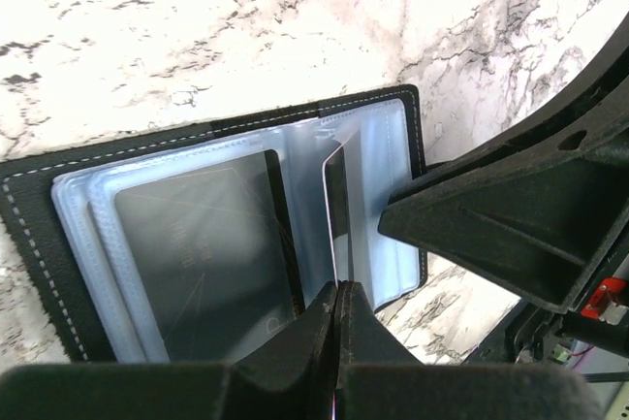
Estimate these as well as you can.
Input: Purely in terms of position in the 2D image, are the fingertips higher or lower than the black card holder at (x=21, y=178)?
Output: lower
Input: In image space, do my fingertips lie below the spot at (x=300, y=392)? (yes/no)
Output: no
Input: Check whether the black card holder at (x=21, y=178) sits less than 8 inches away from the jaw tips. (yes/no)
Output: yes
